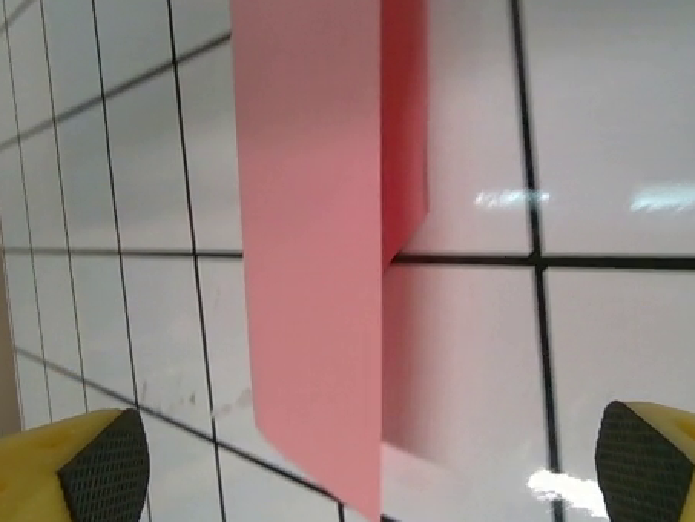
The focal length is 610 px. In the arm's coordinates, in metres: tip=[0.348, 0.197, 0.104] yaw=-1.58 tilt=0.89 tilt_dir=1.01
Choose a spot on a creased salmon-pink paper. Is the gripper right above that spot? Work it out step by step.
Creased salmon-pink paper: at (330, 19)
Spot straight below the gripper: (627, 332)
Offset right in the image ≈ -0.097 m
Offset up in the image ≈ 0.097 m
Image right, in the arm's axes = (cos(yaw), sin(yaw)) = (cos(-1.58), sin(-1.58)) = (-0.009, -1.000)
Image up, in the arm's axes = (-sin(yaw), cos(yaw)) = (1.000, -0.009)
Move = offset right × image right + offset up × image up = -0.097 × (-0.009, -1.000) + 0.097 × (1.000, -0.009) = (0.098, 0.096) m
Target = tip + move = (0.348, 0.197) + (0.098, 0.096) = (0.446, 0.293) m
Length of the move = √(0.098² + 0.096²) = 0.137 m
Lined up (within 0.02 m)? 0.137 ≥ 0.02, so no
